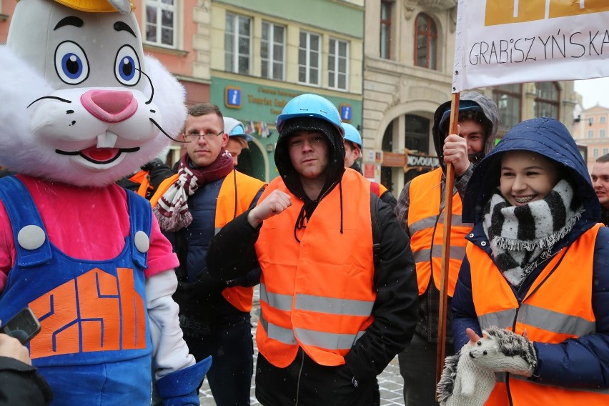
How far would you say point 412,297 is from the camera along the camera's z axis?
262 centimetres

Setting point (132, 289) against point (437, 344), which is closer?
point (132, 289)

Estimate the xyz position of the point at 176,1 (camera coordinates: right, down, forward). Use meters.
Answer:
(-3.25, -5.10, 14.81)

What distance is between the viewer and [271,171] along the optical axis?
17.0 m

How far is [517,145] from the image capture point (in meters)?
2.33

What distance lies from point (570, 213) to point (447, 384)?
0.82 metres

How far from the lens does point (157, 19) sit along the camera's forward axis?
14.4 m

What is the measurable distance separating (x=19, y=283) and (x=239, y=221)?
1011 millimetres

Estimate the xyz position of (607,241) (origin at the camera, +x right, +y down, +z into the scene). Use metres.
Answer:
(1.13, 0.15, 2.18)

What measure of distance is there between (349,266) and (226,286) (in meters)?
1.07

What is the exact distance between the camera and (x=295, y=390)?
2582mm

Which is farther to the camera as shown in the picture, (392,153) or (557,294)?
(392,153)

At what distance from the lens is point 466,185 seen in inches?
115

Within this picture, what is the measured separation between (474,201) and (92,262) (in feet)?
5.44

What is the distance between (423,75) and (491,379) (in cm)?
2031

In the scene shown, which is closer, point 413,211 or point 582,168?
point 582,168

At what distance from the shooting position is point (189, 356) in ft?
7.77

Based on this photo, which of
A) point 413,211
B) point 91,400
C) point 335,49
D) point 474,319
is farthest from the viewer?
point 335,49

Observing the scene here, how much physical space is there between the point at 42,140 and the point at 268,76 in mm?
15426

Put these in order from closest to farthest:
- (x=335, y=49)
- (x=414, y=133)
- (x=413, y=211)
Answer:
(x=413, y=211), (x=335, y=49), (x=414, y=133)

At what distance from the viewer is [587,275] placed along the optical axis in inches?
83.7

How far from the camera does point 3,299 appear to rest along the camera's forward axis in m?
1.92

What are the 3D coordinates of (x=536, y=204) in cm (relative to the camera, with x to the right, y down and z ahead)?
(89, 0, 225)
